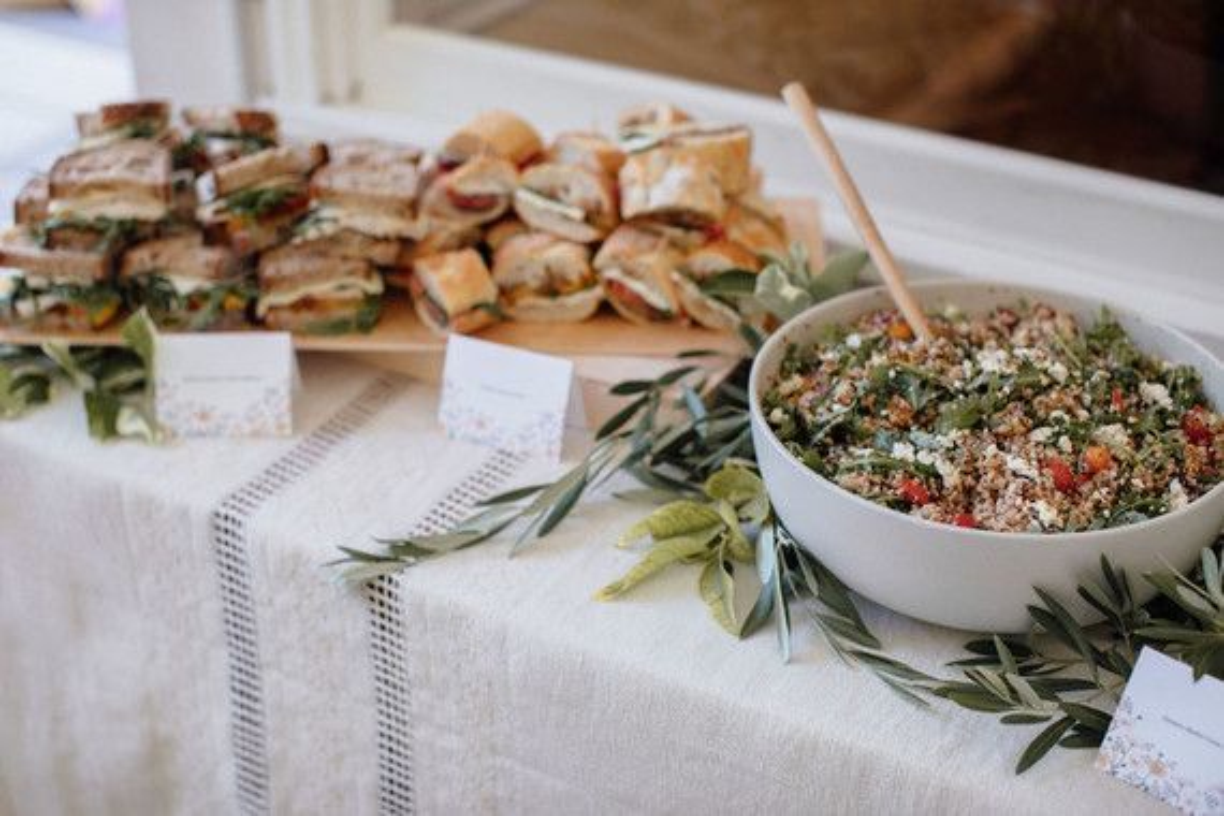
Prompt: what depth is the place card near x=224, y=383 at
Use feet. Format: JSON
Response: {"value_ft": 4.6}

Prompt: Pick the farther one: the sandwich half near x=185, y=284 or the point at x=709, y=701. Format: JSON
Response: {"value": "sandwich half near x=185, y=284"}

Prompt: How far is the filled roll near x=546, y=278 from where the picture was taken in feet? Format: JSON
Response: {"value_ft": 4.7}

Prompt: Length of the straight line joining the place card near x=224, y=383 and the wooden serving spoon near x=855, y=207 in feet? Format: JSON
Response: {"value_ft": 1.4}

Prompt: Distance of the point at x=1006, y=89 from the lens in feet? Format: JSON
Response: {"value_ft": 5.2}

Prompt: So how far is the filled roll near x=546, y=278 from the sandwich half near x=185, y=284 in feet? Format: JSON
Response: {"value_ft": 0.8}

